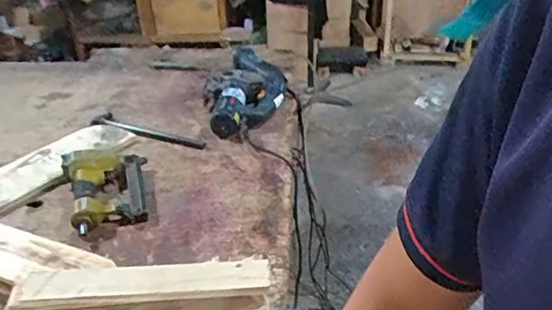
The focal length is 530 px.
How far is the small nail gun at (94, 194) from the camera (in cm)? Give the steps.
Opposite edges: (61, 162), (146, 162)
Physical size ≈ 16.3 cm
Size in pixels = 146 − 61 = 85 px
Depth = focal length × physical size / size in pixels = 530 × 16.3 / 85 = 101.6 cm
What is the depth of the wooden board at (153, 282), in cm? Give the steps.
Opposite edges: (14, 285), (271, 283)
Physical size ≈ 30.7 cm
Size in pixels = √((271 − 14)² + (285 − 283)²) = 257 px
Depth = focal length × physical size / size in pixels = 530 × 30.7 / 257 = 63.3 cm
